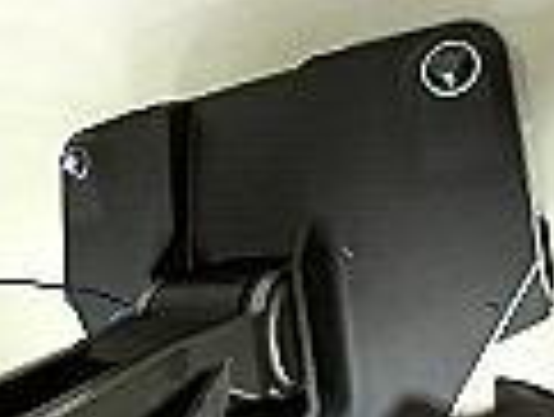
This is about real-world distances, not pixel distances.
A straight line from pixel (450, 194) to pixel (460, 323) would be 12 cm long.
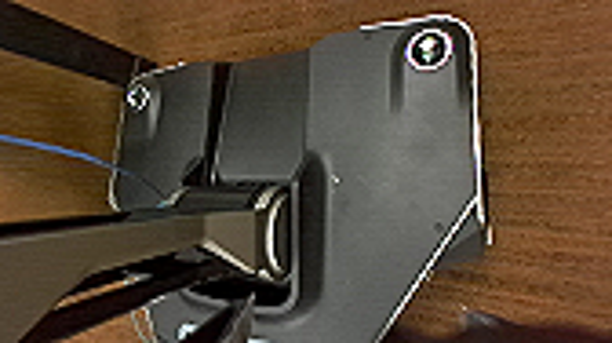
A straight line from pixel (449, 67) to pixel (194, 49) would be 65 cm long.
